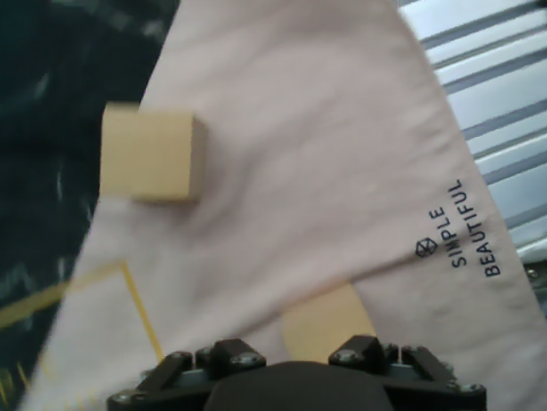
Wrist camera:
The spot at pixel (15, 368) has a depth from the camera of 42.4 centimetres.
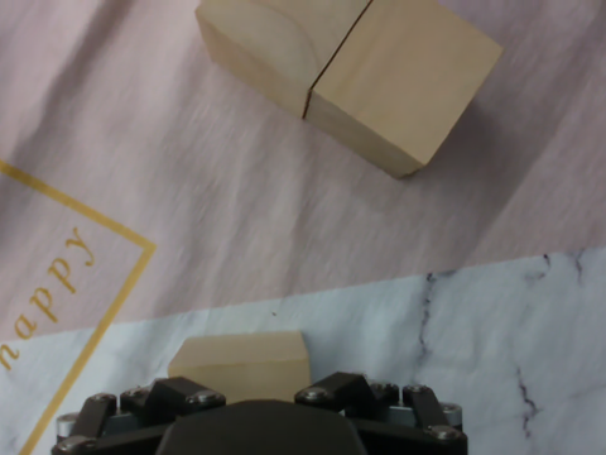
The spot at pixel (128, 362) has a depth from the camera of 29.4 centimetres.
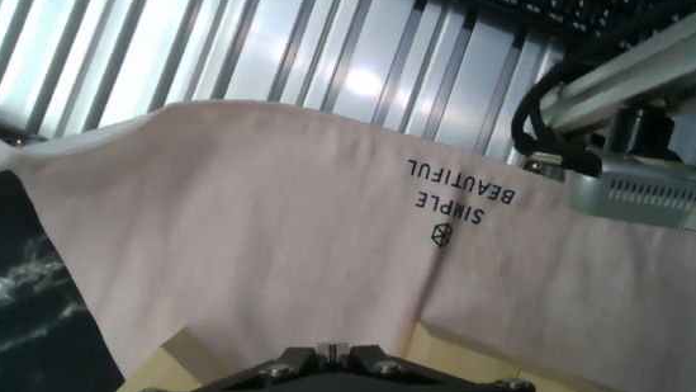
The spot at pixel (639, 250) has a depth from the camera of 42.7 centimetres.
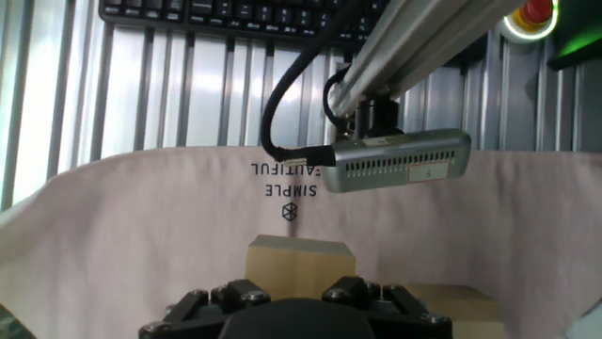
The spot at pixel (21, 194) has a depth from the camera of 40.9 centimetres.
